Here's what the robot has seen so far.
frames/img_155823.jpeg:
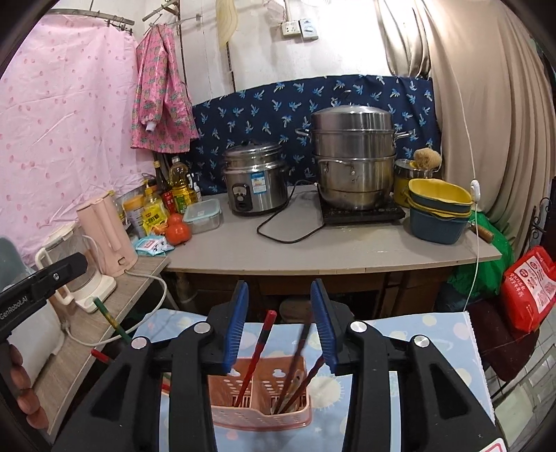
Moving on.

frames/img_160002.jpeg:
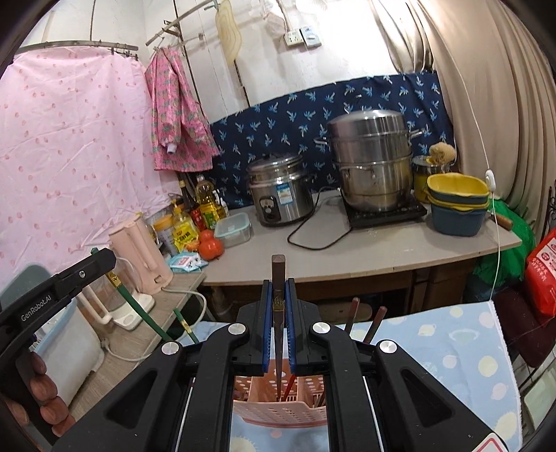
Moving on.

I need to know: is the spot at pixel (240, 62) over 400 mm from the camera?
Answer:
Yes.
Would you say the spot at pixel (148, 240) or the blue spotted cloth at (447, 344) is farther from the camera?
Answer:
The spot at pixel (148, 240).
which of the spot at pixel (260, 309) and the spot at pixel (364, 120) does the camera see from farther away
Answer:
The spot at pixel (364, 120).
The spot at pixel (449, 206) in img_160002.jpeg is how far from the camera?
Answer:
453 mm.
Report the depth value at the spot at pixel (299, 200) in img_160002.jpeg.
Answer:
827 mm.
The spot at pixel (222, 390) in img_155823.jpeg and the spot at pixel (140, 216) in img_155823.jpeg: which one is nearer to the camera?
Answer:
The spot at pixel (222, 390) in img_155823.jpeg.
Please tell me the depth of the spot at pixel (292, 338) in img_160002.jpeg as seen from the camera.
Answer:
79 mm.
